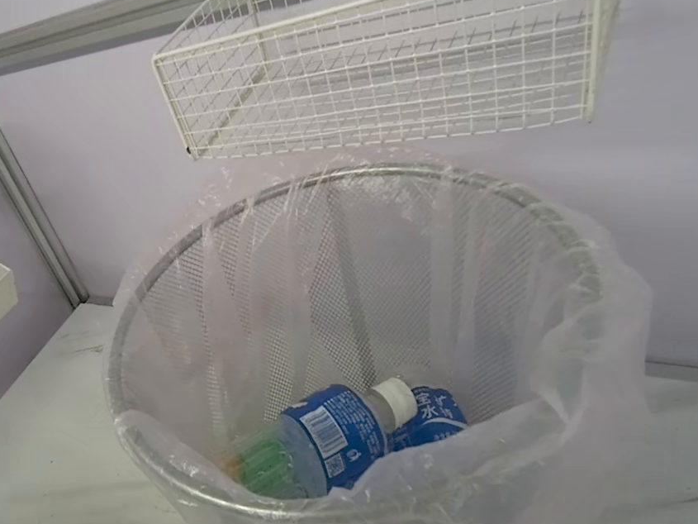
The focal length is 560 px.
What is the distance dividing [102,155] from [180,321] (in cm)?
41.9

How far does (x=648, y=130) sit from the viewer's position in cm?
51.9

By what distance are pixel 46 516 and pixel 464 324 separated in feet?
1.613

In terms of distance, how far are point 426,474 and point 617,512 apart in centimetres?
35.2

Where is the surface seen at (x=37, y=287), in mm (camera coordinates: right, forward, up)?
(-518, 838, -34)

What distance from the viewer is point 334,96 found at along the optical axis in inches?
21.49

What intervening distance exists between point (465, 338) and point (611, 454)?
0.197 metres

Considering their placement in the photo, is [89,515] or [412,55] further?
[89,515]

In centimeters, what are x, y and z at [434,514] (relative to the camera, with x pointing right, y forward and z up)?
(3.0, 21.9, -8.9)

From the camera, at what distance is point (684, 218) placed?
1.811ft

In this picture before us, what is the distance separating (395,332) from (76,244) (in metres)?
0.609

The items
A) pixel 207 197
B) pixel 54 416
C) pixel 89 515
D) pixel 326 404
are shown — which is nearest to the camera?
pixel 326 404

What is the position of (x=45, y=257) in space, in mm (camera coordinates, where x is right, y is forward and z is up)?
(-507, 850, 13)

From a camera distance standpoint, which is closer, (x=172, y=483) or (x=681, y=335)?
(x=172, y=483)

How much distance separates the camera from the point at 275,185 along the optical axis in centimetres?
42.6

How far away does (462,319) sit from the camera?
436 mm

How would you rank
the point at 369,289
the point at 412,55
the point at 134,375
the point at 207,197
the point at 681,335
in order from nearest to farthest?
the point at 134,375
the point at 207,197
the point at 369,289
the point at 412,55
the point at 681,335

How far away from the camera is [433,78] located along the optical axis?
1.707 feet

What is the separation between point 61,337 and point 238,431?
51.3 cm

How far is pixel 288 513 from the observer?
22.2 centimetres

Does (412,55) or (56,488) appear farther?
(56,488)

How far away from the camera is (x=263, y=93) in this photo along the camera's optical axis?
51.2 cm

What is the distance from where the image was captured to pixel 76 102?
668 mm
